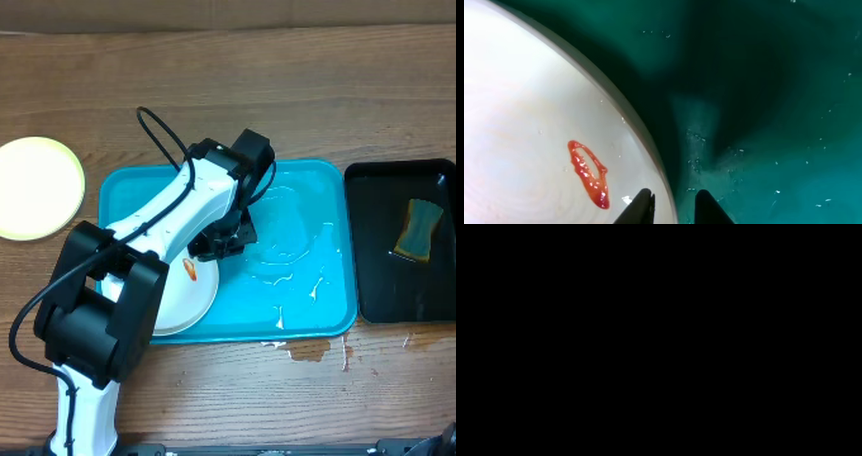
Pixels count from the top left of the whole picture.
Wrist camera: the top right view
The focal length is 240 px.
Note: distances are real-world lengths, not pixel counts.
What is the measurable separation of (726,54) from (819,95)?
1.45 inches

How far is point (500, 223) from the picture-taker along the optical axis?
0.503ft

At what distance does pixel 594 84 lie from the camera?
0.096m

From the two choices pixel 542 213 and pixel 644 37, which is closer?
pixel 644 37

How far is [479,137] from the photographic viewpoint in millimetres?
123

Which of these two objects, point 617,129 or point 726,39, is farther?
point 617,129

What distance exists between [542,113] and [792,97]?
0.103 meters

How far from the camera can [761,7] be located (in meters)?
0.075

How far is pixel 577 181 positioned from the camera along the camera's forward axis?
12.1 centimetres

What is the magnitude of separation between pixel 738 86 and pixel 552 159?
3.69 inches

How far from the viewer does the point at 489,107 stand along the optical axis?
11.3cm

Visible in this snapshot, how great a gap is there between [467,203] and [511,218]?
2.8cm

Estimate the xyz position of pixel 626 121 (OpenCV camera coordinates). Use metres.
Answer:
(-0.015, 0.004, 0.100)

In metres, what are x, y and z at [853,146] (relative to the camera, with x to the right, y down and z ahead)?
(0.074, 0.014, 0.088)

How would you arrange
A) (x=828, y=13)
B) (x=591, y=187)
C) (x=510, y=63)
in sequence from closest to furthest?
(x=828, y=13) → (x=510, y=63) → (x=591, y=187)

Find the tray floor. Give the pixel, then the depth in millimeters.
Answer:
(791, 93), 84 millimeters

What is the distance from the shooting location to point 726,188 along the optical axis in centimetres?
11.0

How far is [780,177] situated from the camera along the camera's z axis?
0.330 ft
